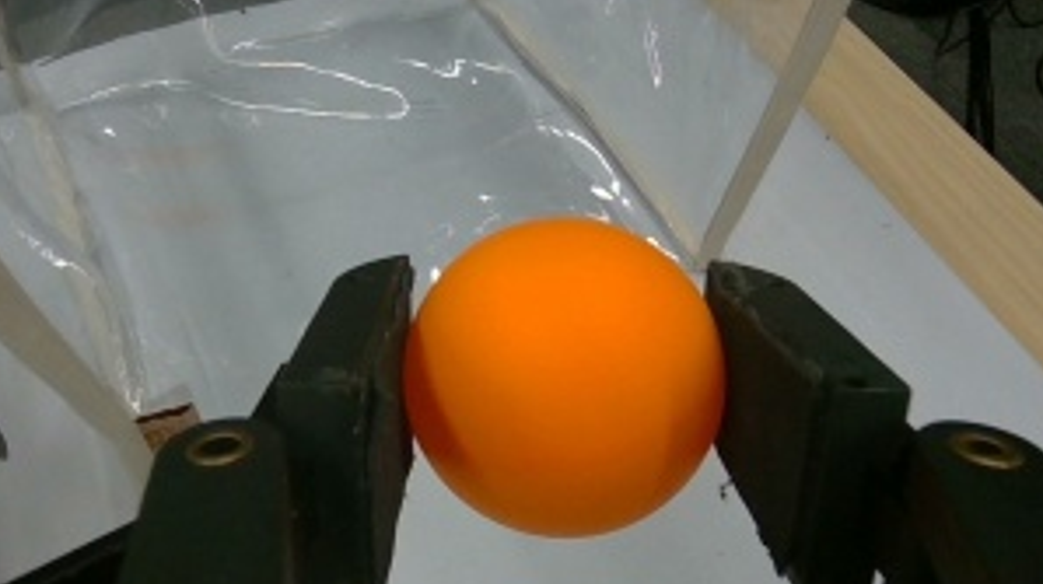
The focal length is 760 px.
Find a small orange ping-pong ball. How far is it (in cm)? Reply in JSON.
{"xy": [561, 354], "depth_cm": 8.3}
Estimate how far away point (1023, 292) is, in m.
0.37
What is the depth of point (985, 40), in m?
1.39
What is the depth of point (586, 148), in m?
0.37
